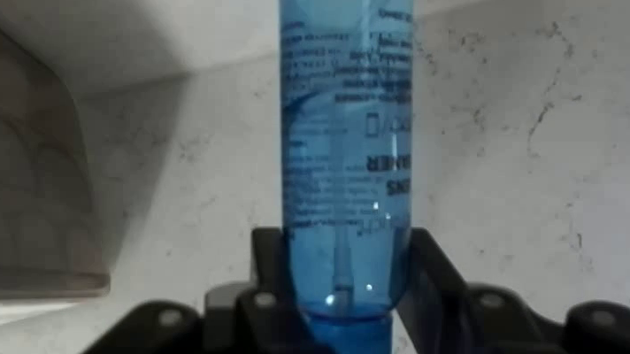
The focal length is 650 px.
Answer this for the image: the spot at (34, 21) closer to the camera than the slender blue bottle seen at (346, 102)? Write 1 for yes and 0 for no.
0
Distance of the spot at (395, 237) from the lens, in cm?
15.5
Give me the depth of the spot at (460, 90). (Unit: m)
0.239
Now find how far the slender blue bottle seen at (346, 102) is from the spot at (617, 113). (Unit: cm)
13.0
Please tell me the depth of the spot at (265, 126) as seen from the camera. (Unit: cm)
23.6
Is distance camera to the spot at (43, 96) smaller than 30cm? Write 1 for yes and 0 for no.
1
